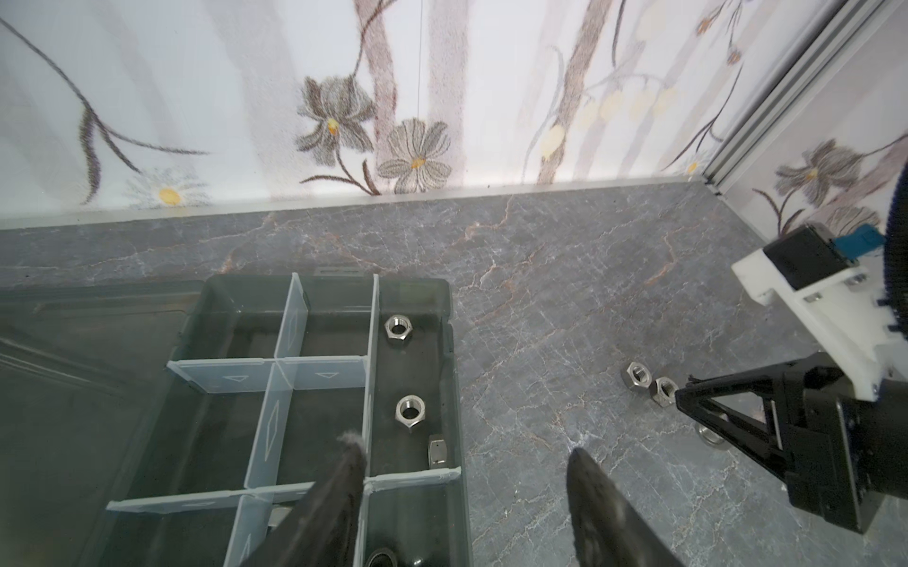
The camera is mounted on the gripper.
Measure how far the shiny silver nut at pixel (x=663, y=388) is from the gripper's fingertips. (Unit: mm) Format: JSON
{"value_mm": 303}
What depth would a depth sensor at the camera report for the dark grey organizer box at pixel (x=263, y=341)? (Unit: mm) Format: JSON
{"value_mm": 271}
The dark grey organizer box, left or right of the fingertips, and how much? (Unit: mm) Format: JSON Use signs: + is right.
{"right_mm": -170}
